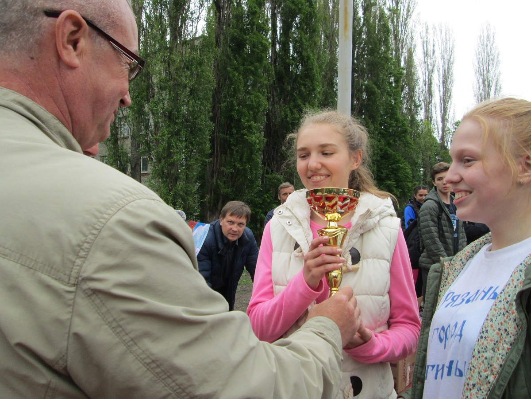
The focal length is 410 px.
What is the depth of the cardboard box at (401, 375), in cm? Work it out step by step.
Edges: (415, 352), (397, 393)
True size ≈ 29.2 cm
Apparent size = √((415 - 397)² + (393 - 352)²) = 45 px
Depth = focal length × true size / apparent size = 410 × 29.2 / 45 = 266.0 cm
